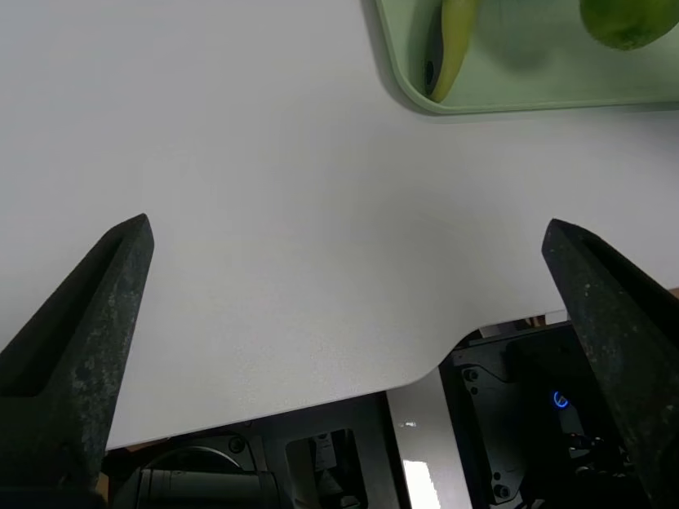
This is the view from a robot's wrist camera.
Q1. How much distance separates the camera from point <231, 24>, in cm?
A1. 33.7 cm

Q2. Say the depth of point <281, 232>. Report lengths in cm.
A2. 31.2 cm

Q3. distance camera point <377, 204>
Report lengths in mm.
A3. 336 mm

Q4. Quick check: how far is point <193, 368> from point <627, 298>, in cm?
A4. 22.8 cm

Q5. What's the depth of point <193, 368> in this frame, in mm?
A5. 279 mm

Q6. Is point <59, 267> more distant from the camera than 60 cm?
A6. no

